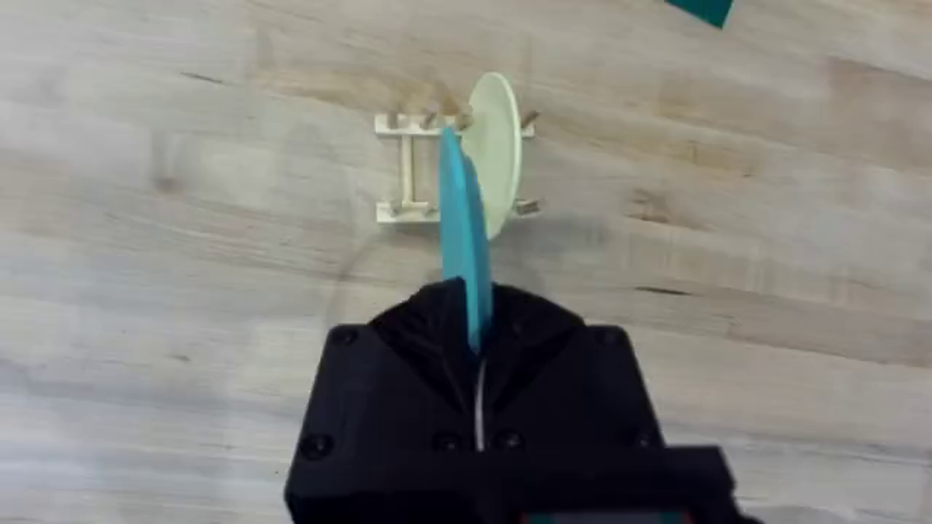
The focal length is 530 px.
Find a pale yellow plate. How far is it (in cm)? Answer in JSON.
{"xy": [492, 133], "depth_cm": 35.6}
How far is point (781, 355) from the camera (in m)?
0.480
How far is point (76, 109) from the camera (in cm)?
38.6
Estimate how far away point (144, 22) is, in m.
0.394
